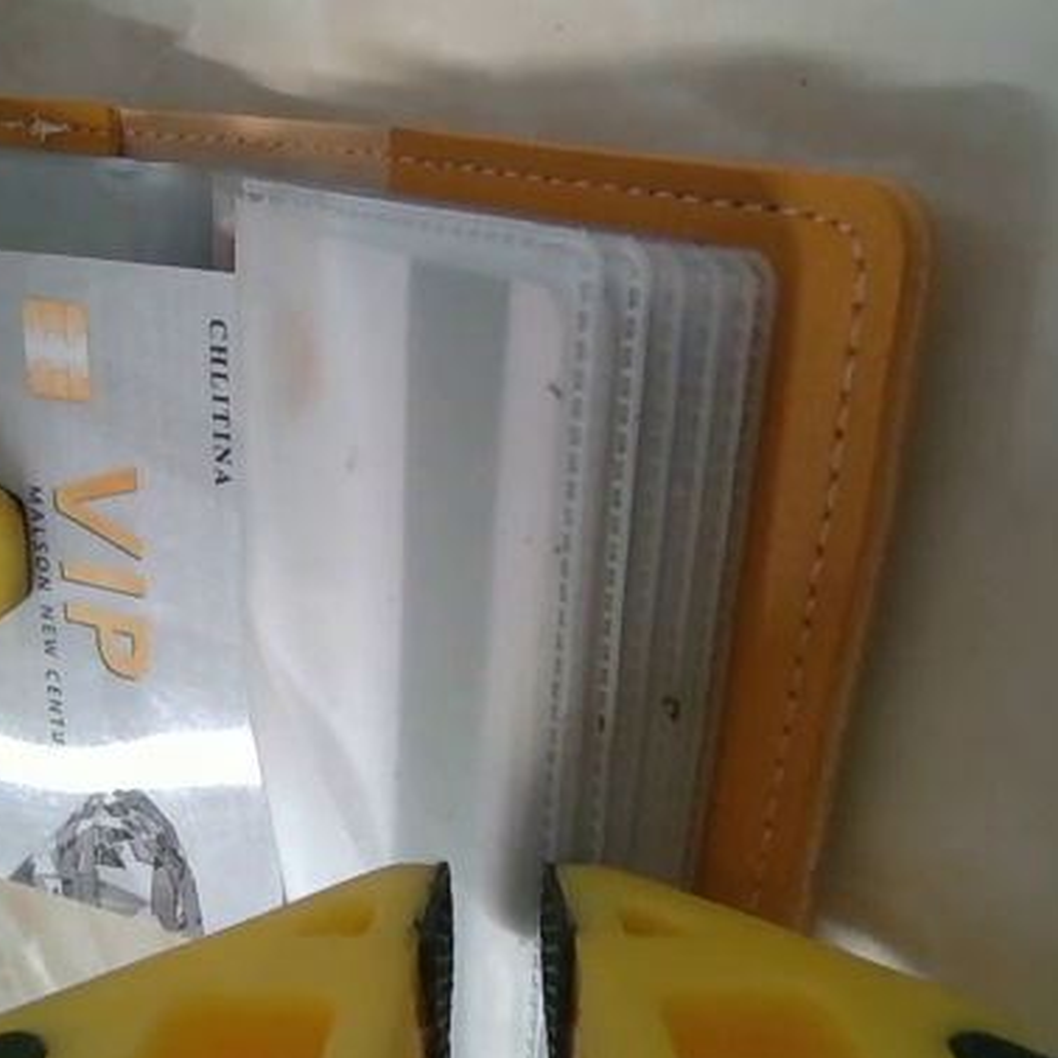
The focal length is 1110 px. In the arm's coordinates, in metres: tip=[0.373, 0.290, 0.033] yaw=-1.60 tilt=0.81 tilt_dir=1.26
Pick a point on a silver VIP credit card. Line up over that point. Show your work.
Silver VIP credit card: at (104, 617)
Spot straight below the gripper: (526, 902)
Error right in the image ≈ -0.065 m
Error up in the image ≈ 0.012 m
Image right, in the arm's axes = (cos(yaw), sin(yaw)) = (cos(-1.60), sin(-1.60)) = (-0.029, -1.000)
Image up, in the arm's axes = (-sin(yaw), cos(yaw)) = (1.000, -0.029)
Move = error right · image right + error up · image up = -0.065 · (-0.029, -1.000) + 0.012 · (1.000, -0.029) = (0.014, 0.065) m
Goal = tip + move = (0.373, 0.290) + (0.014, 0.065) = (0.387, 0.355) m
Distance to move = √(0.014² + 0.065²) = 0.066 m
Lined up before the move (within 0.02 m)? 0.066 ≥ 0.02, so no
